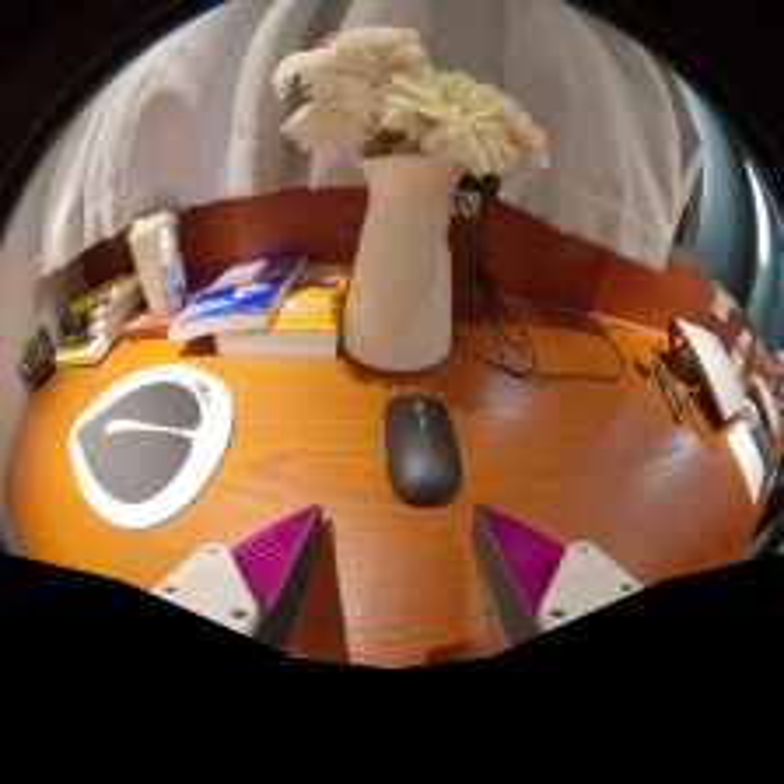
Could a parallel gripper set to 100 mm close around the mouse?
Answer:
Yes
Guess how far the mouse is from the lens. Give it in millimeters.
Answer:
226
